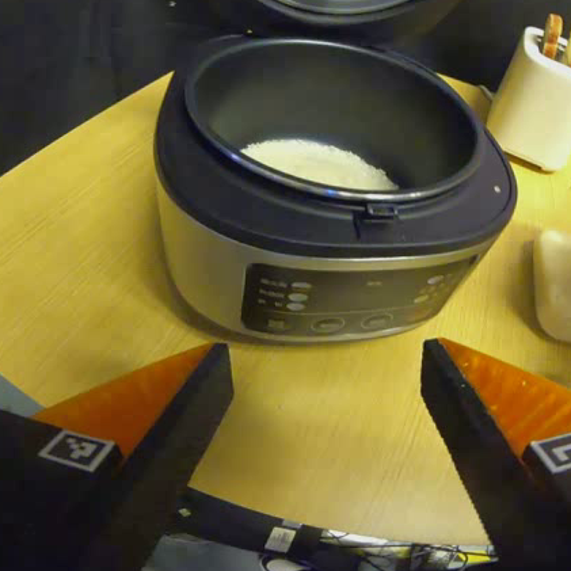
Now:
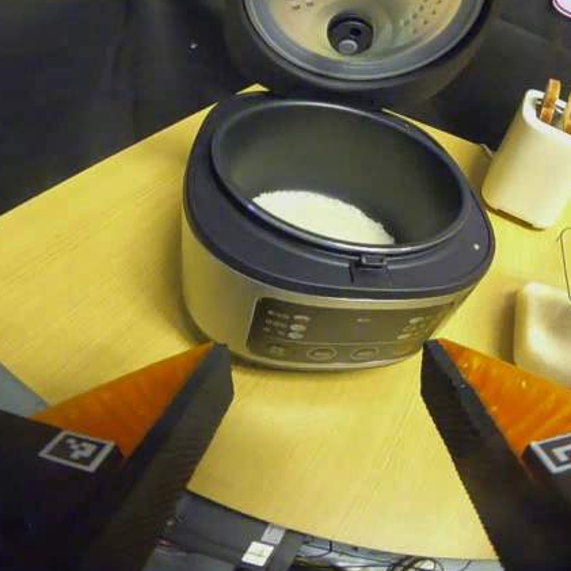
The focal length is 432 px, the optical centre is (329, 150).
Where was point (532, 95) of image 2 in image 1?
[531, 32]
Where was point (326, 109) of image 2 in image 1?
[313, 46]
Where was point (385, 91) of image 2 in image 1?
[379, 24]
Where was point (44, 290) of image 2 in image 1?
[22, 272]
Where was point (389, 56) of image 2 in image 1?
out of view
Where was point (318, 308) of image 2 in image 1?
[319, 272]
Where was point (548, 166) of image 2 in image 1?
[554, 103]
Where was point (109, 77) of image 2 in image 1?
[86, 45]
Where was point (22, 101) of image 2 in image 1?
out of view
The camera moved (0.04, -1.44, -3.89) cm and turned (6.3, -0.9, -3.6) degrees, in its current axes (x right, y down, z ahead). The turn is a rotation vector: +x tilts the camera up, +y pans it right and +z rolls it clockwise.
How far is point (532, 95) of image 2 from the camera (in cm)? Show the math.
Match in image 1: (531, 32)
Lens distortion: too large to triangulate
Estimated depth ≈ 63.7 cm
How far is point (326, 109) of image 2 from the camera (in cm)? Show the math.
Match in image 1: (313, 46)
Lens distortion: too large to triangulate
Estimated depth ≈ 39.4 cm
